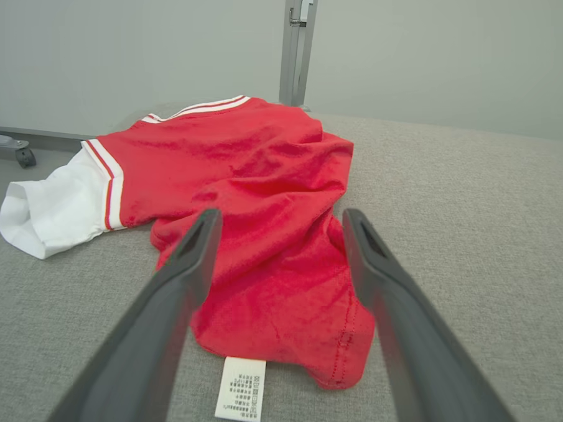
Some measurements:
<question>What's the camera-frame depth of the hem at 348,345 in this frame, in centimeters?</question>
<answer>Roughly 17.2cm.</answer>
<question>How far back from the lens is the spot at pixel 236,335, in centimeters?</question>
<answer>Approximately 17.6cm.</answer>
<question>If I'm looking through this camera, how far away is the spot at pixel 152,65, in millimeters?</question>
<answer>Close to 671mm.</answer>
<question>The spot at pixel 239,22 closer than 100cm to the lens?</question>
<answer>yes</answer>
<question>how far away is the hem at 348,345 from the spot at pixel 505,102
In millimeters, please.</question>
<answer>766mm or so.</answer>
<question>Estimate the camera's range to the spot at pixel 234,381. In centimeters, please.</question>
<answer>Maybe 17.2cm.</answer>
